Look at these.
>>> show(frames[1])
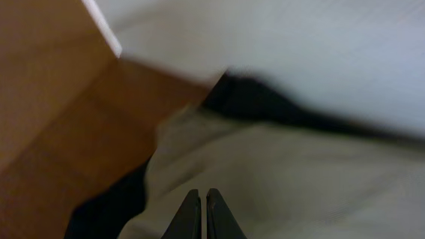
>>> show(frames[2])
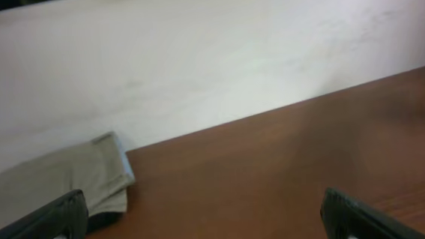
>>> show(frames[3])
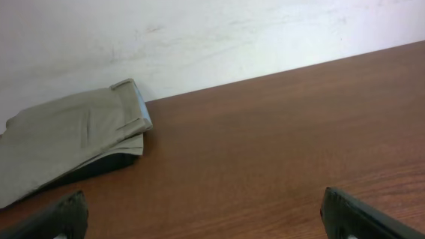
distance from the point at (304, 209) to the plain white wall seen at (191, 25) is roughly 0.446 meters
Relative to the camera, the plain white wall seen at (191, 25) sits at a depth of 0.554 meters.
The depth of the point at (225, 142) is 0.424 meters.
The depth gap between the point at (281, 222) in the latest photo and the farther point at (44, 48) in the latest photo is 0.259 meters.
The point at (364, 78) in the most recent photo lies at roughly 0.524 meters from the camera.
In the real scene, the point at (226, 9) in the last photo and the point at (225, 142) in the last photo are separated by 0.313 meters, point to point.
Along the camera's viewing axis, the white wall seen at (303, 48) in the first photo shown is 0.170 meters out.
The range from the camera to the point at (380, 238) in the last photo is 0.066 meters.
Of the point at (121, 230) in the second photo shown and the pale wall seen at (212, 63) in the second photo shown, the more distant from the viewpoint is the pale wall seen at (212, 63) in the second photo shown.
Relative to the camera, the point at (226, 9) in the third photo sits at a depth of 0.546 meters.
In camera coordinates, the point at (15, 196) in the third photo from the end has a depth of 0.249 meters.
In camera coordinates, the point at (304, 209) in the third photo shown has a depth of 0.284 meters.
